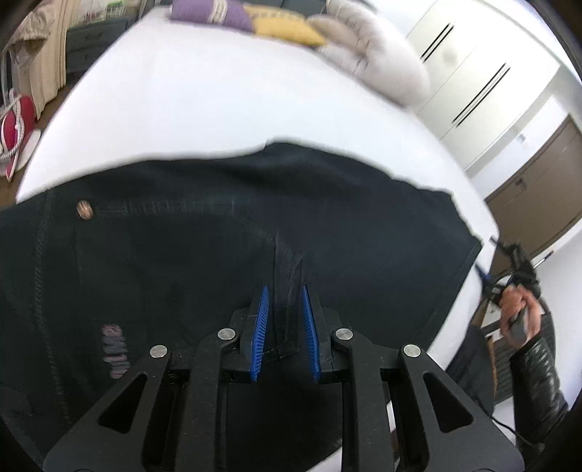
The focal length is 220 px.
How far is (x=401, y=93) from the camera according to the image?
3.290 feet

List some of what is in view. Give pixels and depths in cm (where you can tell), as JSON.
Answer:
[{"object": "rolled pale duvet", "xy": [374, 69], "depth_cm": 90.9}, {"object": "pants", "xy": [226, 232]}, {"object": "brown door", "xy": [538, 189]}, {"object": "bed", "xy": [204, 97]}, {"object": "purple cushion", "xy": [211, 14]}, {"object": "yellow cushion", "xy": [284, 27]}]

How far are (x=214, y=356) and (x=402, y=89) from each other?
57.17 inches

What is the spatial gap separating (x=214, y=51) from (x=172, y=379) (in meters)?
0.713

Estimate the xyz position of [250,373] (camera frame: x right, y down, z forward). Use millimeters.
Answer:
(-13, 46, 67)

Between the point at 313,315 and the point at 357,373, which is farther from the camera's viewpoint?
the point at 313,315

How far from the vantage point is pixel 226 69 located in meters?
0.397

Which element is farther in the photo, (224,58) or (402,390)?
(224,58)

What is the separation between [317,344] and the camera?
0.078 m

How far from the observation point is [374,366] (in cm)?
6.2

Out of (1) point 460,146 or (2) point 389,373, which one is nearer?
(2) point 389,373

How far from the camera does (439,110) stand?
6.289 feet

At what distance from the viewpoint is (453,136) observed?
1.890 metres

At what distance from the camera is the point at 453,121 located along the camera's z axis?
183.7 cm

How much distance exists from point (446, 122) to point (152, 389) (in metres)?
2.998

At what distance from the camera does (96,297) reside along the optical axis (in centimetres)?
9.0

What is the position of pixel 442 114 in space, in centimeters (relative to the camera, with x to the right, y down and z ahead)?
(182.3, -145.6, 190.7)
